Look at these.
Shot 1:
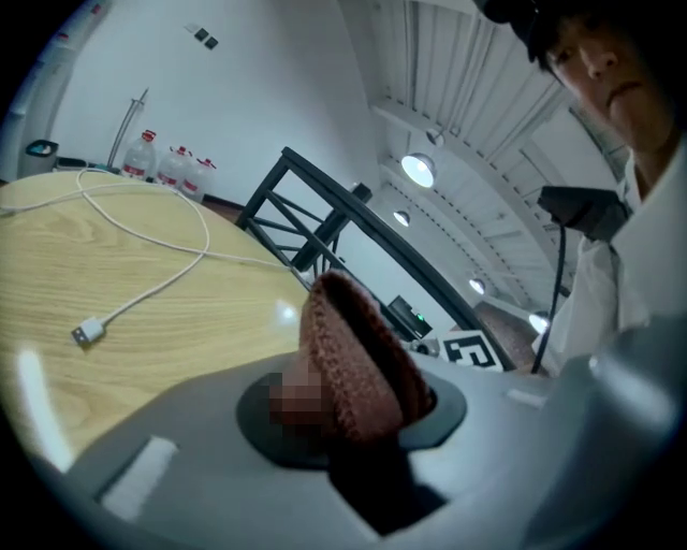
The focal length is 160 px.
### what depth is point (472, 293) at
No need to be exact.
~3.9 m

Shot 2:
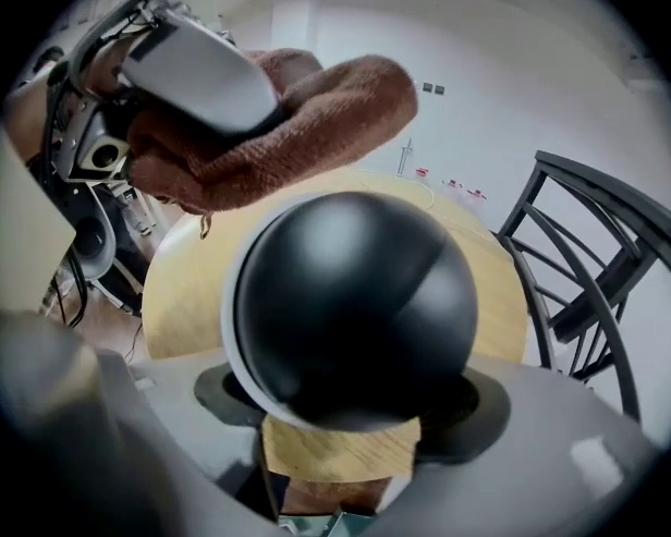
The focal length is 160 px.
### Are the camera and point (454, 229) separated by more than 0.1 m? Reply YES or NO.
YES

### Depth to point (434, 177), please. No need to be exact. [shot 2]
~1.5 m

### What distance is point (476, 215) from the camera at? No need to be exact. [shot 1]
~2.8 m

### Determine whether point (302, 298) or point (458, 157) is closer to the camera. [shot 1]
Point (302, 298)

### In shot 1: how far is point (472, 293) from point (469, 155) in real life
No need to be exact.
~3.7 m

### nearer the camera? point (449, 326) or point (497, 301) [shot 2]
Point (449, 326)

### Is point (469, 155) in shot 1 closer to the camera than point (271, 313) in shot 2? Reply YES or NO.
NO

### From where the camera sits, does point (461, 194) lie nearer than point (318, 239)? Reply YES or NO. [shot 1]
NO

